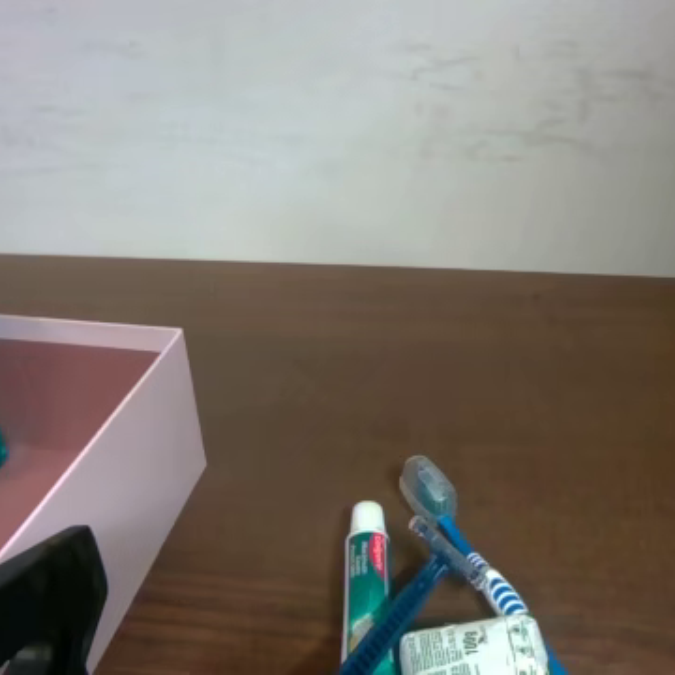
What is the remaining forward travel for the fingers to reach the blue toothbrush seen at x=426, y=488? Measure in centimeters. ~18.7 cm
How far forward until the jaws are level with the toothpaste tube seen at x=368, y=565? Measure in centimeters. ~13.3 cm
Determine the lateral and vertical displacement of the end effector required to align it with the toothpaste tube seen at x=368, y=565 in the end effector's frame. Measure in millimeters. left by 12 mm, down by 136 mm
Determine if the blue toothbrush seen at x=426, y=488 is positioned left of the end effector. no
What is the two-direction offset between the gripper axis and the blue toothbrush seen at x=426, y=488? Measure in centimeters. right by 1.6 cm, down by 13.5 cm
